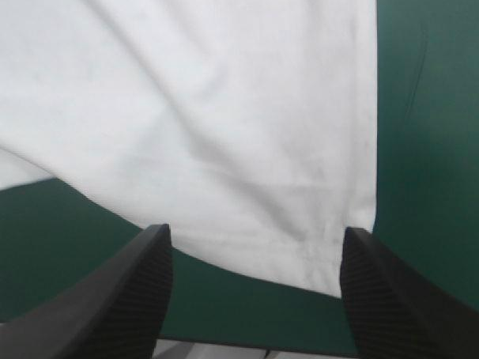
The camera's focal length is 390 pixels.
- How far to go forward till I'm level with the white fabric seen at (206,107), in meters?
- 0.087 m
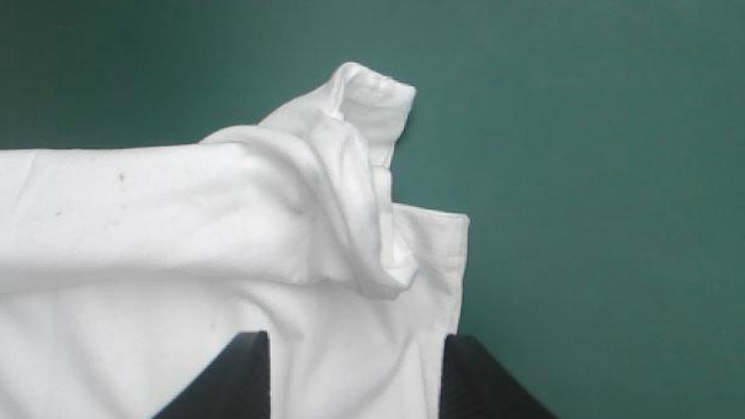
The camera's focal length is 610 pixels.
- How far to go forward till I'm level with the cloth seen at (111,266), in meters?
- 0.130 m
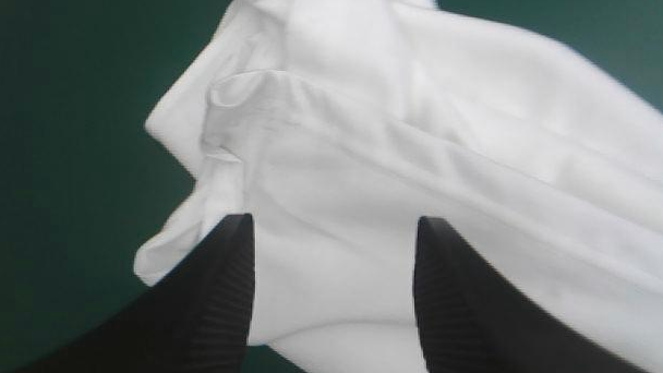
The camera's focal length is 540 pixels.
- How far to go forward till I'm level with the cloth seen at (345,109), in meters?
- 0.141 m
